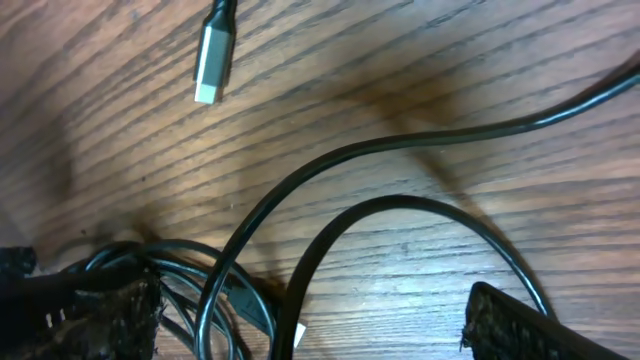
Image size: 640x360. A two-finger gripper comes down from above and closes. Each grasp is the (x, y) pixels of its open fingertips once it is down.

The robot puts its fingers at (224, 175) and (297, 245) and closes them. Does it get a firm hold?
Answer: Yes

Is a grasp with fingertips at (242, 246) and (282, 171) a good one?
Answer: No

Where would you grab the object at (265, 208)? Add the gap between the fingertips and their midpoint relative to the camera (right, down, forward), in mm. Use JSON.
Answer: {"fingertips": [[219, 175], [306, 245]], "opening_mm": 49, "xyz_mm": [-24, 14, 143]}

